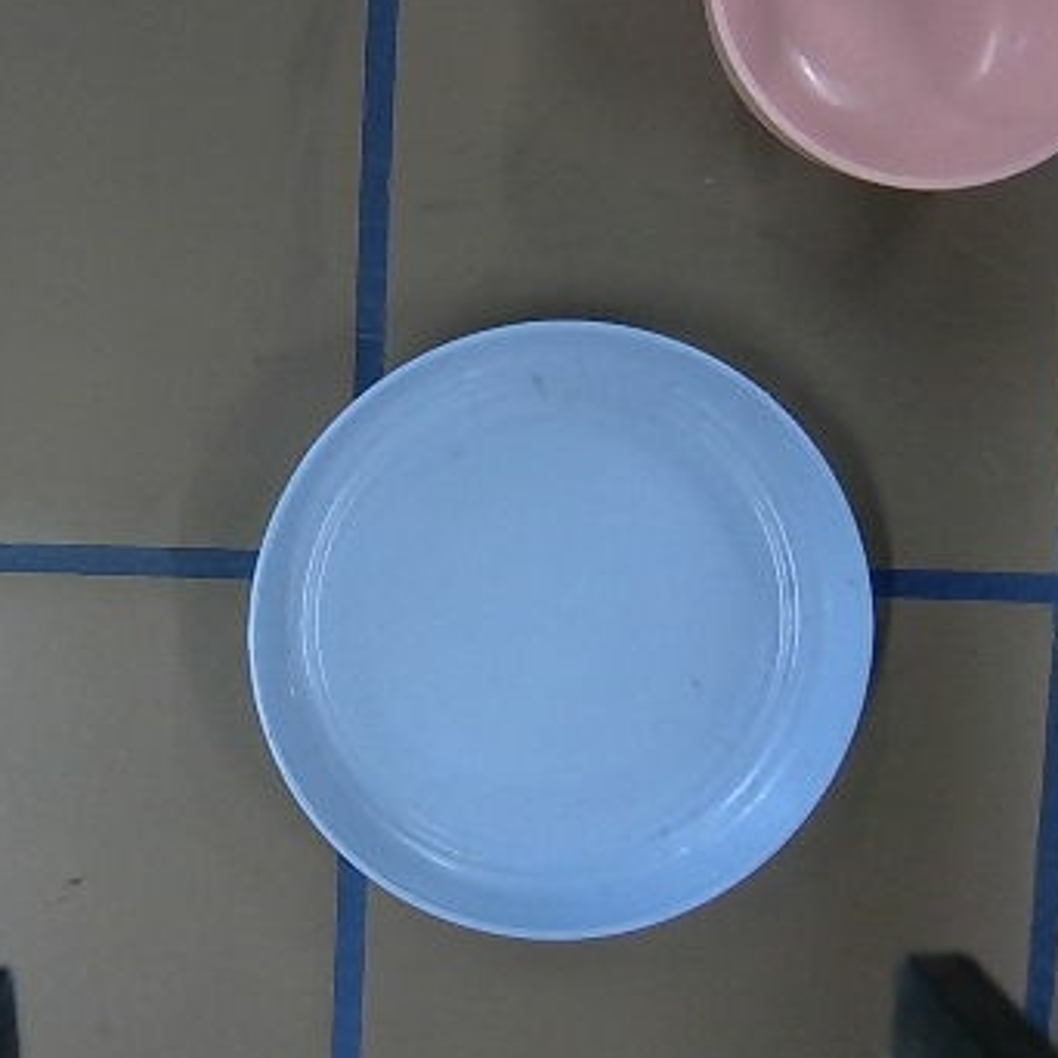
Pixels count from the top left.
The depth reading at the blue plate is 0.479 meters.
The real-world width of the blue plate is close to 0.202 meters.
